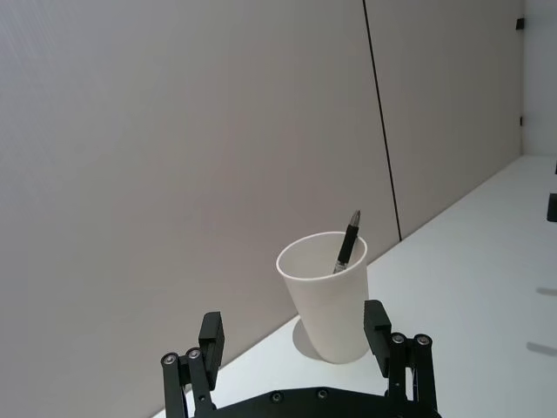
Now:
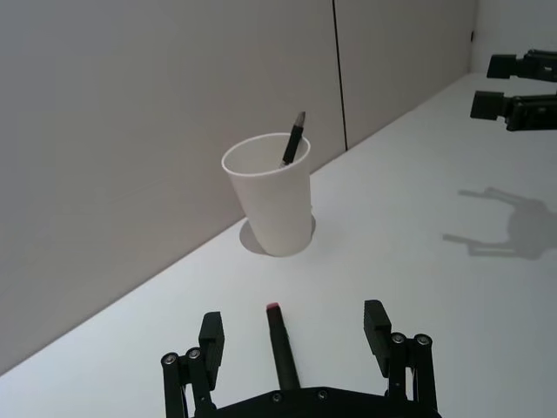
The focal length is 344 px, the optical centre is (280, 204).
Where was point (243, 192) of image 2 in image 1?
[298, 295]
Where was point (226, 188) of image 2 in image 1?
[279, 285]
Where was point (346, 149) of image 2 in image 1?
[400, 239]
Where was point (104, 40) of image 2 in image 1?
[174, 155]
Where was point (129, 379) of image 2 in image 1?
out of view
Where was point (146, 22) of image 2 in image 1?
[211, 137]
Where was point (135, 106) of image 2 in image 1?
[196, 211]
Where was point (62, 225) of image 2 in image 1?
[121, 327]
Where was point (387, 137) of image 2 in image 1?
[442, 226]
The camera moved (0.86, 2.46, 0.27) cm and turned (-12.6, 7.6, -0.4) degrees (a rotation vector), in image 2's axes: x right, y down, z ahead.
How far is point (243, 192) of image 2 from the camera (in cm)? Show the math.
Match in image 1: (298, 295)
Lens distortion: small
Corrected for the turn = (298, 295) rotated by (12.6, -7.6, 0.4) degrees = (252, 217)
Parallax in y = 217 - 192 = 25 px
Pixels from centre = 217 - 204 = 13 px
Depth = (focal length * move down - pixels from centre * move ahead) / parallax = (344 * 2.46 - 13 * 0.27) / 25 = (846.24 - 3.51) / 25 = 842.73 / 25 = 33.7 cm
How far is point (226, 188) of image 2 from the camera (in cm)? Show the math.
Match in image 1: (279, 285)
Lens distortion: small
Corrected for the turn = (279, 285) rotated by (12.6, -7.6, 0.4) degrees = (233, 208)
Parallax in y = 208 - 188 = 20 px
Pixels from centre = 208 - 204 = 4 px
Depth = (focal length * move down - pixels from centre * move ahead) / parallax = (344 * 2.46 - 4 * 0.27) / 20 = (846.24 - 1.08) / 20 = 845.16 / 20 = 42.3 cm
